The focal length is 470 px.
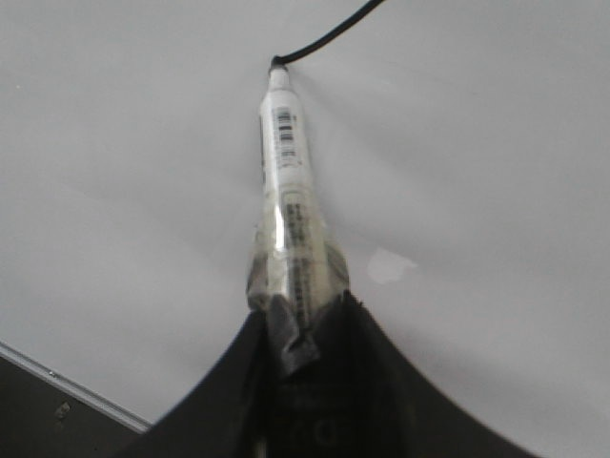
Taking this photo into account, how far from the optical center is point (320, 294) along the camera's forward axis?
109 millimetres

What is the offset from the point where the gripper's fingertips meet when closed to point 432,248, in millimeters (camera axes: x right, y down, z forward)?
(53, -19, 86)

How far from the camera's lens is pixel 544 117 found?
0.19 meters

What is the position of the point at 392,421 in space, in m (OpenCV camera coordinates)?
(0.013, 0.030, 0.069)

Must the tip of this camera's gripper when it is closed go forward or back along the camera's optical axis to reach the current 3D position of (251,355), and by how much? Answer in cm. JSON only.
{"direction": "back", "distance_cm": 2.8}

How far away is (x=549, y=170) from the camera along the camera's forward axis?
19.0 centimetres

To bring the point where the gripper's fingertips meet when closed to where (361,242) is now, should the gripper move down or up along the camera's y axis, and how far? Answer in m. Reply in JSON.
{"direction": "up", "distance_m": 0.021}

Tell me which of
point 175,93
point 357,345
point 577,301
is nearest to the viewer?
point 357,345

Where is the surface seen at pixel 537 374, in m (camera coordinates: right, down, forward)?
(0.097, 0.065, 0.196)

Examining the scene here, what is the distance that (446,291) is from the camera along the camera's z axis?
0.668ft

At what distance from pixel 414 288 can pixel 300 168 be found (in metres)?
0.10

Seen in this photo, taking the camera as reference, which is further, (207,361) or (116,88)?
(207,361)

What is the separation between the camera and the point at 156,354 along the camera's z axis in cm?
29.0

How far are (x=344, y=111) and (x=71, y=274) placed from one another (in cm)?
19.1

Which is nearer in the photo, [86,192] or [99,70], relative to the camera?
[99,70]

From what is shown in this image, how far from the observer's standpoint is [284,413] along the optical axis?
72 millimetres

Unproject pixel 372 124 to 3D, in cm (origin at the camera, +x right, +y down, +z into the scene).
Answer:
(3.0, -4.0, 20.3)

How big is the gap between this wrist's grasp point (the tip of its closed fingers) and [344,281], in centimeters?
1.8

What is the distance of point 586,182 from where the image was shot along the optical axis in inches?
7.35

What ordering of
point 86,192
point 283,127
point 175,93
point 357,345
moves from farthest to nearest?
point 86,192 → point 175,93 → point 283,127 → point 357,345

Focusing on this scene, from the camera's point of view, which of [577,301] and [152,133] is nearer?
[577,301]

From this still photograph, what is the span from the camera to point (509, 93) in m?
0.19

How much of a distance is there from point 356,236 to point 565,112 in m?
0.10

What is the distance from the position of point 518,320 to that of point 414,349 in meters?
0.05

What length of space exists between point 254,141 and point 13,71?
0.433 feet

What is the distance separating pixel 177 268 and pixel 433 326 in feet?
0.43

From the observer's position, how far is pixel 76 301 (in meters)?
0.29
